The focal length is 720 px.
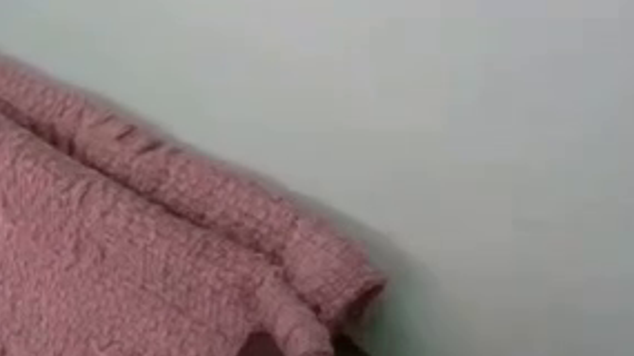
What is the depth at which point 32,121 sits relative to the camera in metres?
0.139

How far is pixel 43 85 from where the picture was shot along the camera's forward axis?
139 millimetres

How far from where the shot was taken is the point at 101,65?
134 mm

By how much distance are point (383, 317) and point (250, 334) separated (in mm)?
20

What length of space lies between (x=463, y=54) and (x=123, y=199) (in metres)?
0.061

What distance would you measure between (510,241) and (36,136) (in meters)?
0.090

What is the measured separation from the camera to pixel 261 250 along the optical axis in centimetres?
11.7

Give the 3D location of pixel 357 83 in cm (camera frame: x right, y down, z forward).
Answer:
(0.6, -1.4, 11.1)

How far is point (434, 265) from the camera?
102 mm

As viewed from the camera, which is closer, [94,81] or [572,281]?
[572,281]

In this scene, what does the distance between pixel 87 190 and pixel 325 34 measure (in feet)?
0.167

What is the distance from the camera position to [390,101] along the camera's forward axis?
0.356 ft

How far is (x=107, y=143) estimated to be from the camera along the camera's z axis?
0.130 meters

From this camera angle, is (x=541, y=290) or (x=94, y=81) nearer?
(x=541, y=290)

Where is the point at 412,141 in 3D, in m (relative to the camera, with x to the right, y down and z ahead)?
(0.013, -0.005, 0.106)

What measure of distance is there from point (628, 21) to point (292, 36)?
4.7 centimetres

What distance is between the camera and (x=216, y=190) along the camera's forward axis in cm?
11.9

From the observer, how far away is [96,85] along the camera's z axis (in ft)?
0.440

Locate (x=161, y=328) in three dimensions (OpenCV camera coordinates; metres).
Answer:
(-0.027, 0.026, 0.119)
